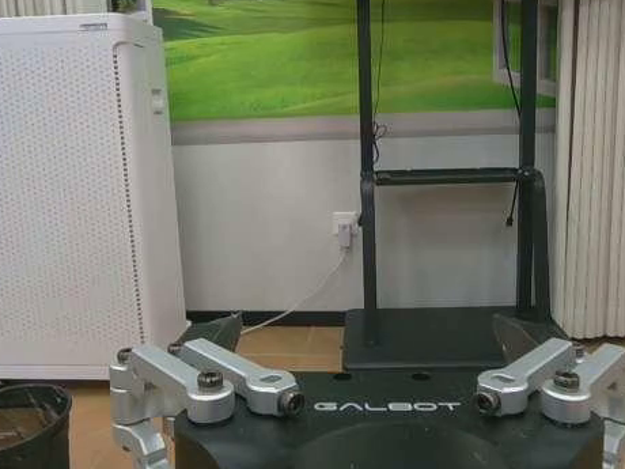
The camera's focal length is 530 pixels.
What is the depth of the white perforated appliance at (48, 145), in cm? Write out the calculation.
Actual size ≈ 100.1 cm
Endpoints: (38, 18), (67, 378)
Size in pixels = √((67 − 38)² + (378 − 18)²) = 361 px
Depth = focal length × actual size / size in pixels = 530 × 100.1 / 361 = 147.0 cm
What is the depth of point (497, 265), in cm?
191.6
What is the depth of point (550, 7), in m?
1.72
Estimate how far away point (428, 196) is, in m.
1.89
